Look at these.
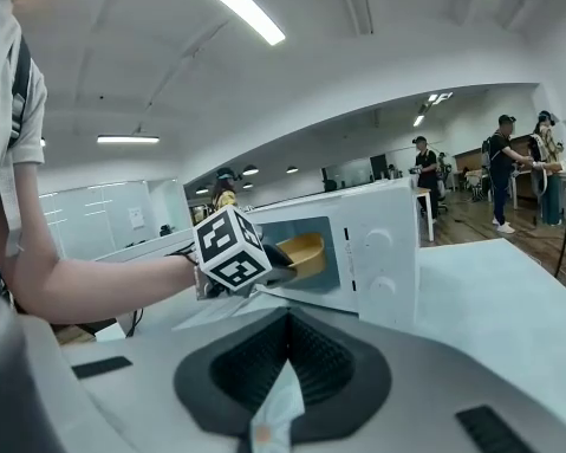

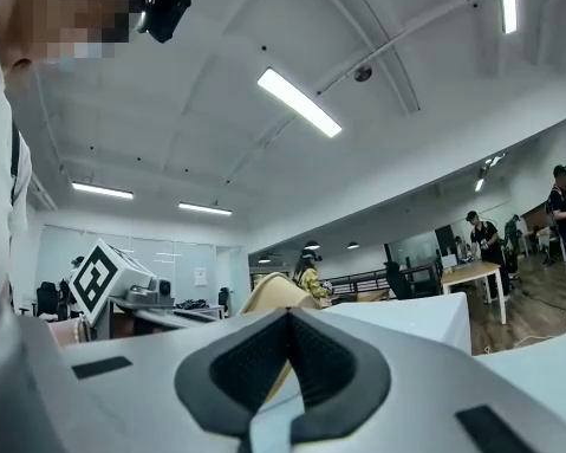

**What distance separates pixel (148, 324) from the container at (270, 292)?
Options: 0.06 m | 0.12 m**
0.12 m

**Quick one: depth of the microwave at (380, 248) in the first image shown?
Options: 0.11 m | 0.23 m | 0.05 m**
0.23 m

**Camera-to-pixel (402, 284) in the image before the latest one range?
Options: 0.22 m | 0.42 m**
0.22 m

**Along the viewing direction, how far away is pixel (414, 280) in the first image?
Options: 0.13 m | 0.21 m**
0.21 m

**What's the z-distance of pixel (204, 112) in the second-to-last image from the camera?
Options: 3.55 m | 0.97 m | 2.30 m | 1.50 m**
3.55 m

